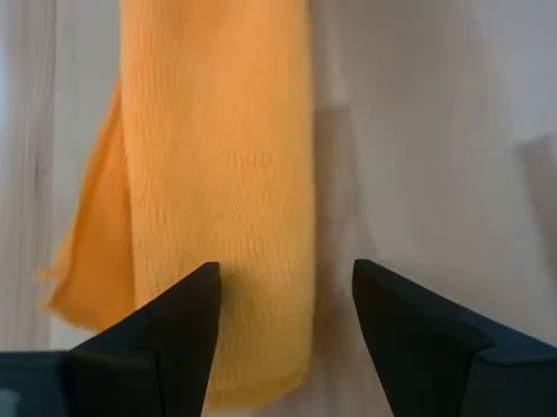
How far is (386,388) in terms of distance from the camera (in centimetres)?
8.8

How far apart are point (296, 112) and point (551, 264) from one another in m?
0.085

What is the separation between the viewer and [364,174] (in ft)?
0.421

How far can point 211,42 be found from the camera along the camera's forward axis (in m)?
0.126

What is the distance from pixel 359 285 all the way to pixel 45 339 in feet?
0.437

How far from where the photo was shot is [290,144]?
121 mm

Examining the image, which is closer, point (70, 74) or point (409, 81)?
point (409, 81)

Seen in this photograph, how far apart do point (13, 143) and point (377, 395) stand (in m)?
0.199

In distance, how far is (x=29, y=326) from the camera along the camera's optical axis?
15.3 centimetres

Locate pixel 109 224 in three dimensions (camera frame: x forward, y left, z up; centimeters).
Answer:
(13.3, 6.2, -0.6)

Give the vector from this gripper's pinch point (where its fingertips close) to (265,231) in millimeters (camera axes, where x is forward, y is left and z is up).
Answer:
(7, 6, 13)

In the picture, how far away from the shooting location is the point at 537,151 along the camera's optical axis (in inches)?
4.57

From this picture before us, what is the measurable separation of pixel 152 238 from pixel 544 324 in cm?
11.6

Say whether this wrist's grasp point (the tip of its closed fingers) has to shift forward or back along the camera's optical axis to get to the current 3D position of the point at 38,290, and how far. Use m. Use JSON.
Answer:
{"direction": "forward", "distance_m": 0.046}

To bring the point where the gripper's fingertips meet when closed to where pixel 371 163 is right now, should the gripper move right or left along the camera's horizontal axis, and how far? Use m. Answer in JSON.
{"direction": "right", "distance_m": 0.030}

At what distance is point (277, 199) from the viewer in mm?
118

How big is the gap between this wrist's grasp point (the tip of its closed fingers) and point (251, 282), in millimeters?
11

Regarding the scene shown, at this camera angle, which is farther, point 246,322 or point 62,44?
point 62,44

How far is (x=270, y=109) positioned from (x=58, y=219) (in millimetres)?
110

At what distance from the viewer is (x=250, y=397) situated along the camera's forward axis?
112 millimetres

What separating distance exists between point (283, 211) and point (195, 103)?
4.7 centimetres

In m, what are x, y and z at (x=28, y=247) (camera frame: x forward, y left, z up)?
(0.163, 0.115, -0.018)

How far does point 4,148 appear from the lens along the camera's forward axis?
0.596 ft

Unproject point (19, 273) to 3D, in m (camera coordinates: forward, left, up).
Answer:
(0.161, 0.119, -0.030)
